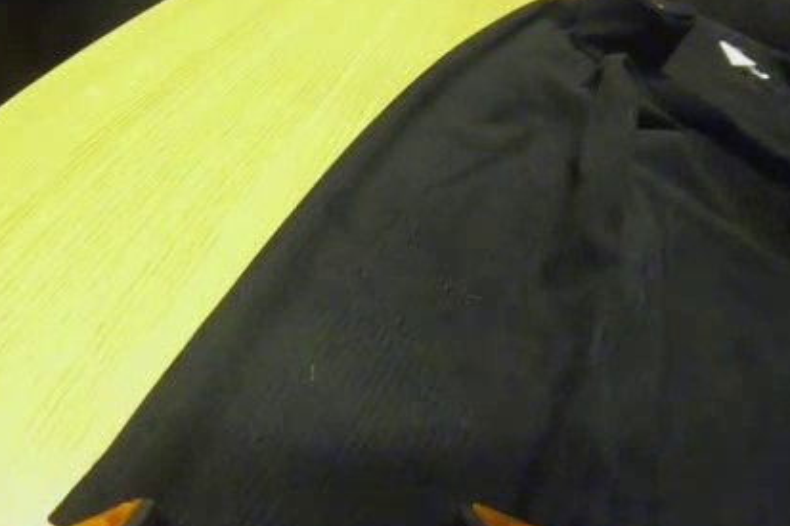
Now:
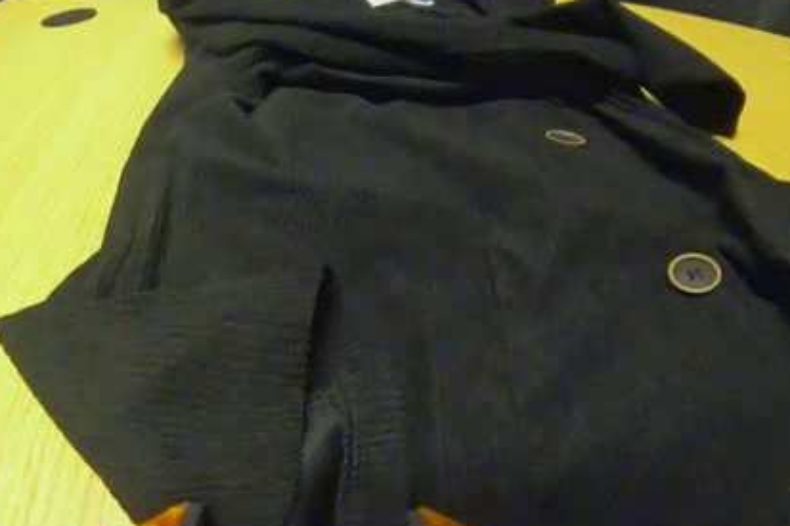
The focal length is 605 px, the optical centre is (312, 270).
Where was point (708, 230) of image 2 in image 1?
out of view
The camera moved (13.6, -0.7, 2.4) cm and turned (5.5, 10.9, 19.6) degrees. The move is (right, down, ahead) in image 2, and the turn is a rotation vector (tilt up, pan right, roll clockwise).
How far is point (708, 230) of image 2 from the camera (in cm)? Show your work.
In image 1: out of view, so can't triangulate
Estimated depth ≈ 20.8 cm
